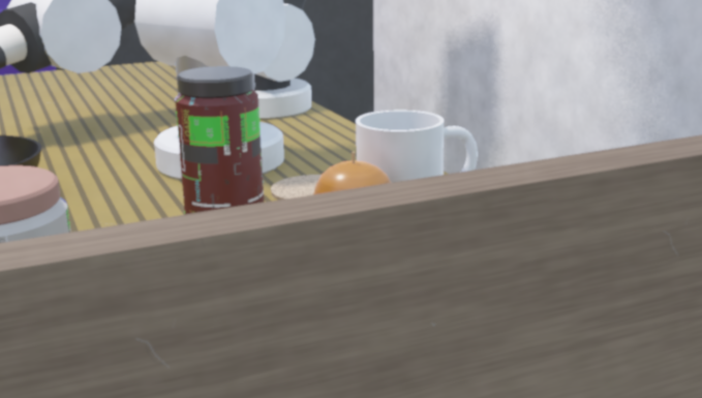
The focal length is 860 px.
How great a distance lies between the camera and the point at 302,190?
86.0 centimetres

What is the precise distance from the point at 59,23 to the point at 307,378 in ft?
2.83

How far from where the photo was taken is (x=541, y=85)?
4.227 ft

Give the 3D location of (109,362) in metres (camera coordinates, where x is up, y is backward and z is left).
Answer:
(-0.044, -0.230, 0.065)

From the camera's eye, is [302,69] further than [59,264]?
Yes

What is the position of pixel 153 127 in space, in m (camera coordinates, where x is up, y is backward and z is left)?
(0.095, -1.134, 0.262)

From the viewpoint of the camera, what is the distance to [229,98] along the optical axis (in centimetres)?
68.2

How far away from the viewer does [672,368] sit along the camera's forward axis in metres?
0.32

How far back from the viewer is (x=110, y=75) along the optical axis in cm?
149.0

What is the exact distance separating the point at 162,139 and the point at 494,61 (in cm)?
65.1

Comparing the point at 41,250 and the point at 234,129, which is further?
the point at 234,129

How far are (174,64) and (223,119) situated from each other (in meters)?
0.29

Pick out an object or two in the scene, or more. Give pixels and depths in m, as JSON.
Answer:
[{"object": "jar", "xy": [218, 139], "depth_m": 0.685}]

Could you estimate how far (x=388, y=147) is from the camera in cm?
75.3

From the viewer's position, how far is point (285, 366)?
0.829 ft

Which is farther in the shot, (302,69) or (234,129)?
(302,69)

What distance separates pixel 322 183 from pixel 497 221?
0.46 m

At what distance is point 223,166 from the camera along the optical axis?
0.69 meters
